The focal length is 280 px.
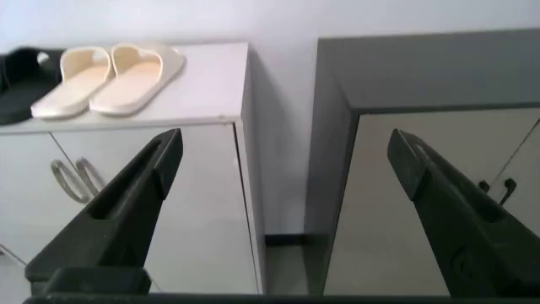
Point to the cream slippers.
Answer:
(106, 78)

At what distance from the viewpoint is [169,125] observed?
339 millimetres

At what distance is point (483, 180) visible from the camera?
16.45 inches

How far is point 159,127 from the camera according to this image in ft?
1.116

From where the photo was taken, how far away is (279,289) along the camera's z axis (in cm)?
79.1

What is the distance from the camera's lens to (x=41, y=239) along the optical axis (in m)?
0.461

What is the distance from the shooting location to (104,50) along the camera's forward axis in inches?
16.56

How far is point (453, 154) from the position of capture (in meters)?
0.377
